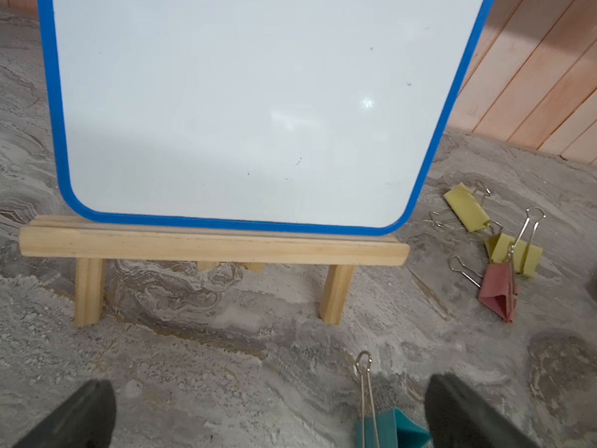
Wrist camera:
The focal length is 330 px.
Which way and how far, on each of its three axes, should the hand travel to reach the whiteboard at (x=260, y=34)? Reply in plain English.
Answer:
5 millimeters left, 83 millimeters up and 107 millimeters forward in the hand's frame.
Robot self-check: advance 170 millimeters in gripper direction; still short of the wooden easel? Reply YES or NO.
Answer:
NO
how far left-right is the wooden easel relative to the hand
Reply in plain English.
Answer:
From here, 108 millimeters left.
